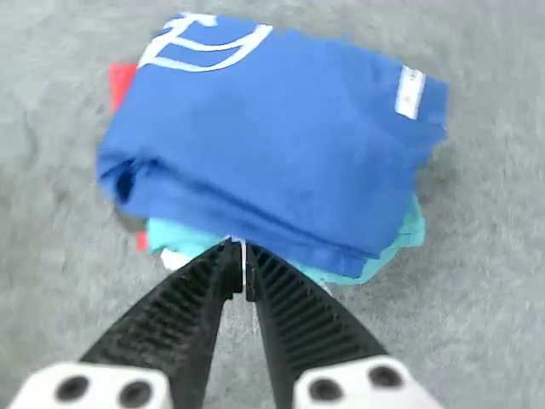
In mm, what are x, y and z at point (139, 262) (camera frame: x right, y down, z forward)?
(-99, 48, 299)

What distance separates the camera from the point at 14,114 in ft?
0.982

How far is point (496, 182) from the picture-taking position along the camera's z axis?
334mm

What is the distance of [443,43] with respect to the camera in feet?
1.091

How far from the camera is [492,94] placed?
33.6 cm

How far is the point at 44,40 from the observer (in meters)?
0.304

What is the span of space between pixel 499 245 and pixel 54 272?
0.362 metres

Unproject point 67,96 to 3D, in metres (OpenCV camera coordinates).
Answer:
(-0.156, -0.080, 0.303)

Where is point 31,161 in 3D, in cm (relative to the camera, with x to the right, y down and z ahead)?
(-18.1, -2.9, 29.8)

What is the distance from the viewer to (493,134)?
334 mm

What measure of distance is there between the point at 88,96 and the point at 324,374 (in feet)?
0.973

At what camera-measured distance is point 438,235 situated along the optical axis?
334 millimetres

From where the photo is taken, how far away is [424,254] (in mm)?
332

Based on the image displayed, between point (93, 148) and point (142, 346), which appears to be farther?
point (93, 148)

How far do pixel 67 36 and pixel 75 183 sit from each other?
0.383 feet

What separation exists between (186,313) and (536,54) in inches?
15.21

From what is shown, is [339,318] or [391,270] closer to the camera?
[339,318]

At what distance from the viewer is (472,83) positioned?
33.6cm

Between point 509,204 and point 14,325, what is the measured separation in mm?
411

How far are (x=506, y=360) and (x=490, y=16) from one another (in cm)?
29.6

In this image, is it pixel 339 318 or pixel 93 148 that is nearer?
pixel 339 318
